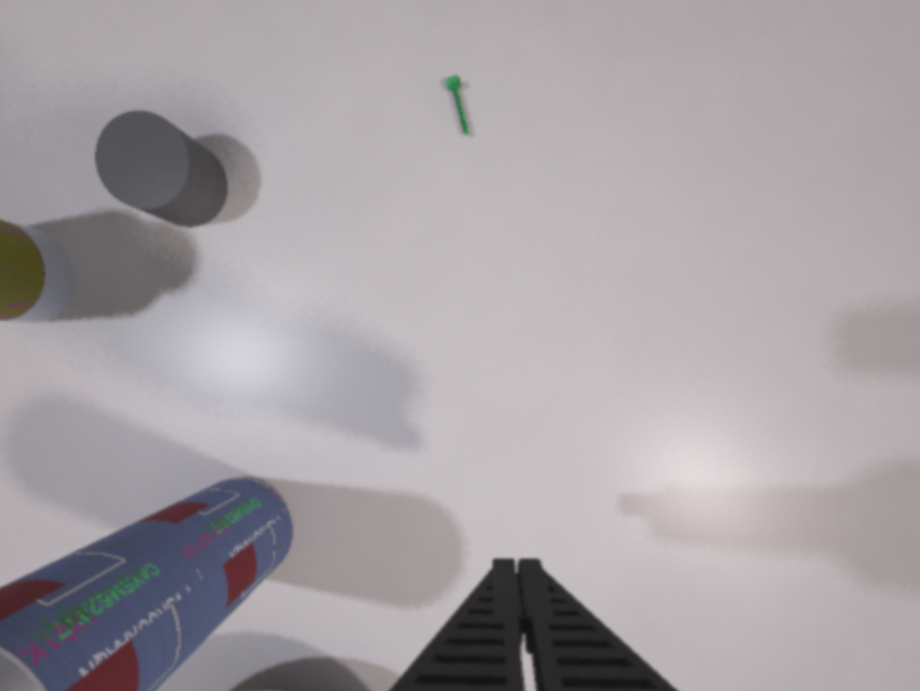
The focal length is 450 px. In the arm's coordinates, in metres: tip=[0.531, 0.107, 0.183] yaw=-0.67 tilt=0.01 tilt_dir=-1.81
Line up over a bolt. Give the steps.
Bolt: pixel (454, 88)
Where the gripper would land: (505, 491)
Error right in the image ≈ -0.028 m
Error up in the image ≈ 0.191 m
Image right, in the arm's axes = (cos(yaw), sin(yaw)) = (cos(-0.67), sin(-0.67)) = (0.784, -0.621)
Image up, in the arm's axes = (-sin(yaw), cos(yaw)) = (0.621, 0.784)
Move = error right × image right + error up × image up = -0.028 × (0.784, -0.621) + 0.191 × (0.621, 0.784) = (0.097, 0.167) m
Target = tip + move = (0.531, 0.107) + (0.097, 0.167) = (0.628, 0.274) m
Distance to move = √(0.097² + 0.167²) = 0.193 m
Lined up already (within 0.02 m)? 0.193 ≥ 0.02, so no
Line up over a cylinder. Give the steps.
Cylinder: pixel (161, 170)
Where the gripper would land: (505, 491)
Error right in the image ≈ -0.148 m
Error up in the image ≈ 0.145 m
Image right, in the arm's axes = (cos(yaw), sin(yaw)) = (cos(-0.67), sin(-0.67)) = (0.784, -0.621)
Image up, in the arm's axes = (-sin(yaw), cos(yaw)) = (0.621, 0.784)
Move = error right × image right + error up × image up = -0.148 × (0.784, -0.621) + 0.145 × (0.621, 0.784) = (-0.026, 0.206) m
Target = tip + move = (0.531, 0.107) + (-0.026, 0.206) = (0.505, 0.313) m
Distance to move = √((-0.026)² + 0.206²) = 0.208 m
Lined up already (within 0.02 m)? 0.208 ≥ 0.02, so no
